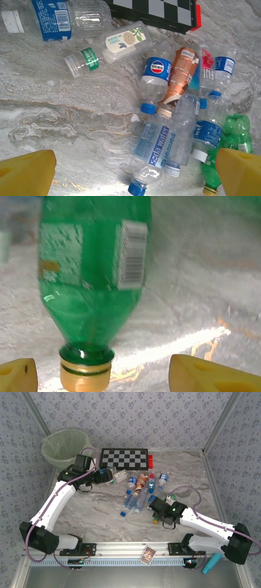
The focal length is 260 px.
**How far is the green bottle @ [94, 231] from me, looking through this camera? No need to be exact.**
11 centimeters

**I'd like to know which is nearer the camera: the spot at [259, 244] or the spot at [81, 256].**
the spot at [81, 256]

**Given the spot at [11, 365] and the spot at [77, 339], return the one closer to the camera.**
the spot at [11, 365]

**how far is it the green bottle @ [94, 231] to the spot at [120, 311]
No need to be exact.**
4 centimeters

